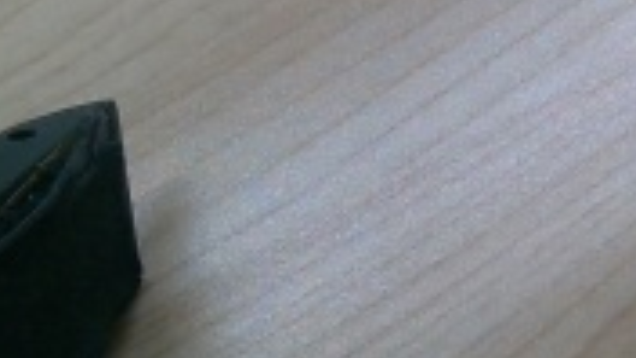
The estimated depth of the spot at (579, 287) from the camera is 3.6 in.
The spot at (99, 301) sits 3.3 in from the camera.
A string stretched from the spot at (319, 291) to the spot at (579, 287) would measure 1.2 in.
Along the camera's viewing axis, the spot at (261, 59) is 4.3 in out.
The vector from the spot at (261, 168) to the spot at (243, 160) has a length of 0.1 in.
